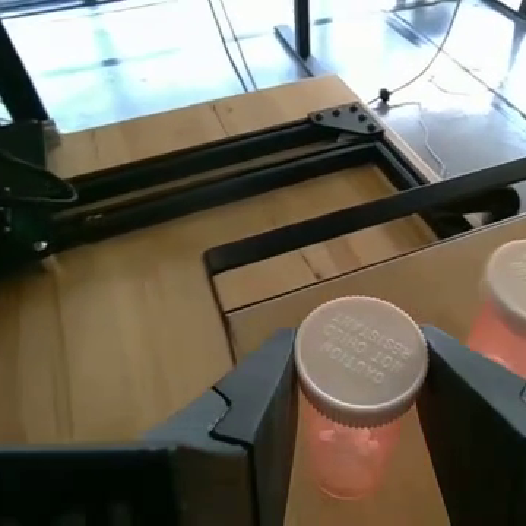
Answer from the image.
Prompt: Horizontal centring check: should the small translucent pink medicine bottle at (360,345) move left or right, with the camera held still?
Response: Left

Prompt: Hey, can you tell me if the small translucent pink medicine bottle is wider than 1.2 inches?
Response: No

